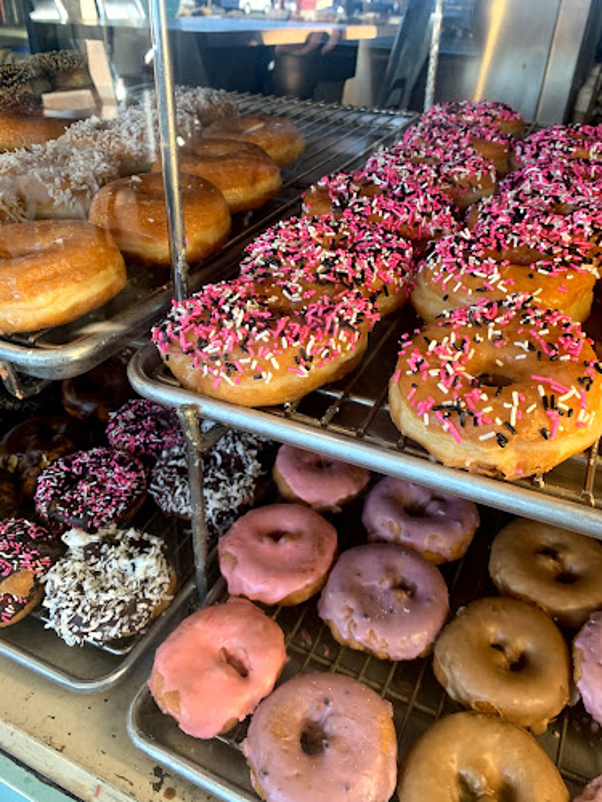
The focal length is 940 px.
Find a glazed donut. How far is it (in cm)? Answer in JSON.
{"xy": [262, 344], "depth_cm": 48.3}
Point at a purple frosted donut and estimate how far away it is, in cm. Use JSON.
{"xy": [384, 602], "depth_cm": 56.1}
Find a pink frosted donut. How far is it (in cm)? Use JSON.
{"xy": [217, 666], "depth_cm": 52.9}
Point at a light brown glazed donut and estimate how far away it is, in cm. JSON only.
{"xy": [504, 661], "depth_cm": 53.1}
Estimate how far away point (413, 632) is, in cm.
54.8
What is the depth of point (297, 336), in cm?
49.1
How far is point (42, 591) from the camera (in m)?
0.60
